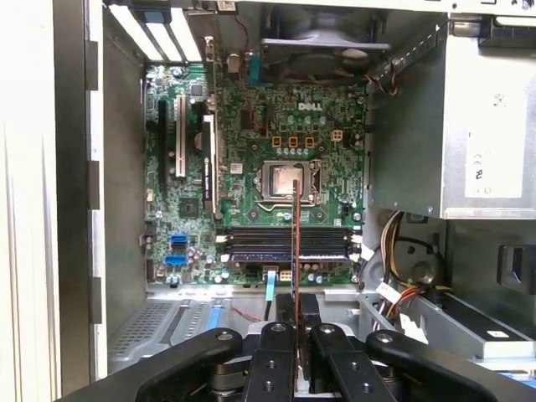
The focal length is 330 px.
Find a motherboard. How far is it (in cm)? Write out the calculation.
Location: (229, 144)
Endpoints: (145, 174), (362, 179)
Span in the image = sqrt((362 - 145)^2 + (179 - 174)^2) = 217 px
Real span: about 24.4 cm
Distance from the camera = focal length * real span / span in the image = 330 * 24.4 / 217 = 37.1 cm
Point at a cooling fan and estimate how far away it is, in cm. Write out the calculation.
Location: (311, 45)
Endpoints: (261, 43), (389, 49)
Span in the image = sqrt((389 - 261)^2 + (49 - 43)^2) = 128 px
Real span: about 8.9 cm
Distance from the camera = focal length * real span / span in the image = 330 * 8.9 / 128 = 22.9 cm
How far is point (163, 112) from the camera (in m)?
0.354
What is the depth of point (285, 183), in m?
0.370
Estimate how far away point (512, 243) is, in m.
0.282
